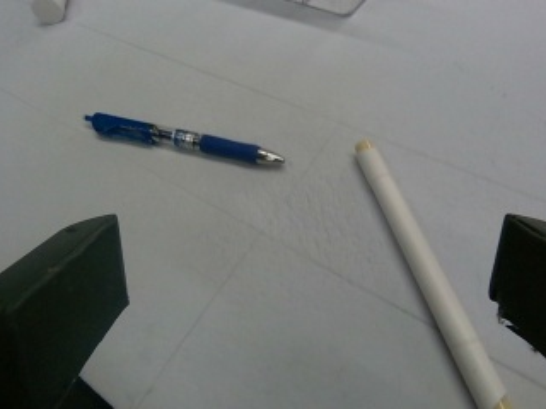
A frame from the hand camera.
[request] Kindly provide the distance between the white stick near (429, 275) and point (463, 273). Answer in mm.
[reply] 18 mm.
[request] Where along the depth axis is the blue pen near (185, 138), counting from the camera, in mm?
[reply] 238 mm.
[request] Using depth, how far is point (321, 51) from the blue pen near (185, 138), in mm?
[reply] 127 mm.
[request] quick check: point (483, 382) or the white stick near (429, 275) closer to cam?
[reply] Point (483, 382).
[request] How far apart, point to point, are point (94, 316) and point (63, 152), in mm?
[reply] 220 mm.
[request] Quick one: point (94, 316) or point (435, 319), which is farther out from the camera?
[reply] Point (435, 319).
